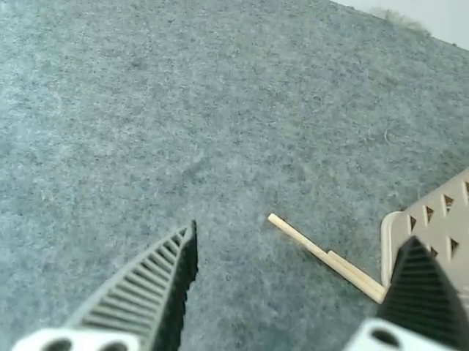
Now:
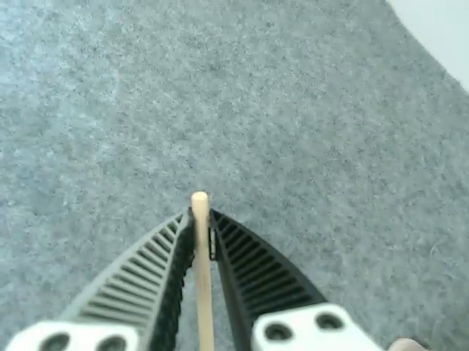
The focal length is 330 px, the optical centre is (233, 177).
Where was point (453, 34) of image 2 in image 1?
out of view
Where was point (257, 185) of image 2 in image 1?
[205, 135]
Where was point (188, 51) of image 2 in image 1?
[110, 60]
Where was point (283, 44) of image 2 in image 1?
[188, 30]
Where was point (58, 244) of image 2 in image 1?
[47, 231]
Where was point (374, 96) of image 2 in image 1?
[282, 41]
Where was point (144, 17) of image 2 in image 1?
[66, 49]
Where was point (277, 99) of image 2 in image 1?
[199, 69]
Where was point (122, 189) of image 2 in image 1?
[88, 173]
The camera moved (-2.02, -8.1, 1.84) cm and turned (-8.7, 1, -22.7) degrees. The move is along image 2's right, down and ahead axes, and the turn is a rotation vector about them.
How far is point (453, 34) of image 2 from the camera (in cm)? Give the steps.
In image 1: out of view, so can't triangulate
Estimated depth ≈ 32.0 cm
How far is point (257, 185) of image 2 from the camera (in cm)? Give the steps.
In image 1: (205, 135)
Lens distortion: small
With the camera's turn undone = (205, 135) rotated by (8.7, -1, 22.7) degrees = (227, 75)
Shift in y = 75 - 185 = -110 px
Pixels from centre = 75 - 177 = -102 px
Depth = (focal length * move down - pixels from centre * move ahead) / shift = (330 * (-8.1) - (-102) * 1.84) / (-110) = (-2673 - (-187.68)) / (-110) = -2485.32 / (-110) = 22.6 cm
